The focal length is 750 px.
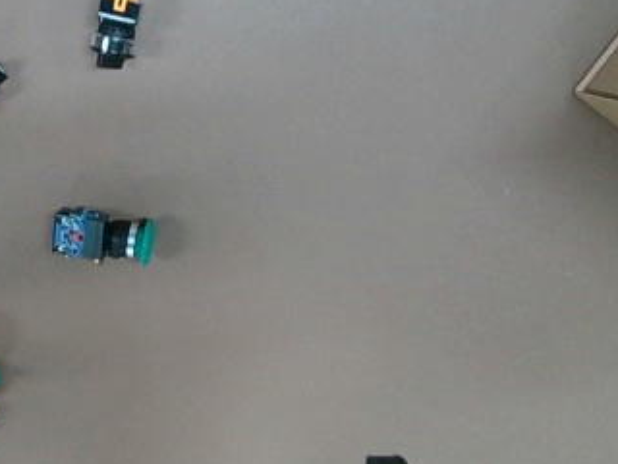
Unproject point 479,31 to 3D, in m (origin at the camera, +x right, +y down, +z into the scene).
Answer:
(0.130, -0.155, 0.594)

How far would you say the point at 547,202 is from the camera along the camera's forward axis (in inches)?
25.37

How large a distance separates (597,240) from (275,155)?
0.915 ft

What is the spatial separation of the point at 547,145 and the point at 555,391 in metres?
0.22

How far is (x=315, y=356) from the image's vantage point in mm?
660

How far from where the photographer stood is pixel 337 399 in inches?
26.58

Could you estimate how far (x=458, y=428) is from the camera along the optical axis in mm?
699

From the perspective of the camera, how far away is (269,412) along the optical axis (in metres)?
0.67

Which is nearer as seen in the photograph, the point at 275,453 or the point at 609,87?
the point at 609,87

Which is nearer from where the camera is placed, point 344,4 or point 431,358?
point 344,4

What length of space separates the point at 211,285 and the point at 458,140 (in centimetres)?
23.3

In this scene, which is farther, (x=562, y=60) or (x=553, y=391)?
(x=553, y=391)

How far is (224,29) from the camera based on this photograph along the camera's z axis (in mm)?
567

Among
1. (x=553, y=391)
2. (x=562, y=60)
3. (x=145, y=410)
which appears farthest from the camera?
(x=553, y=391)

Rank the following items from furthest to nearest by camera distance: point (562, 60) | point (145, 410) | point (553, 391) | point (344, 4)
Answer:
point (553, 391), point (145, 410), point (562, 60), point (344, 4)

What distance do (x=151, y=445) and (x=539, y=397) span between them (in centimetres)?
34.6

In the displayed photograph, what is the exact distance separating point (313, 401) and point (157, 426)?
140 millimetres

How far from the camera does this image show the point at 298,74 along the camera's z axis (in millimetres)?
585

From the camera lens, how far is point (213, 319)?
25.11 inches

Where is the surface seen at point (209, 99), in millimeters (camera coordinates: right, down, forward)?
(-79, -104, 581)

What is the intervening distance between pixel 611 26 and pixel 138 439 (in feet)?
1.70

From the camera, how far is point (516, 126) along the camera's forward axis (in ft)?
2.04

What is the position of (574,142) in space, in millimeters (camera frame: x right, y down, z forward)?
(209, -73, 632)
